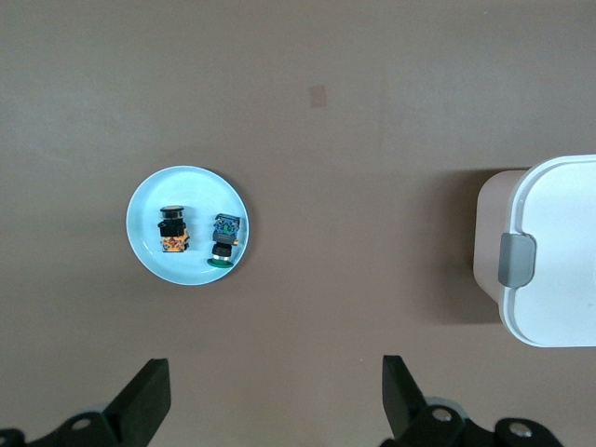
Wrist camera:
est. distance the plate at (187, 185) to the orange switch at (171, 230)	73 mm.
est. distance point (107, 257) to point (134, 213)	91 mm.
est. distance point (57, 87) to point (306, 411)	651 mm.
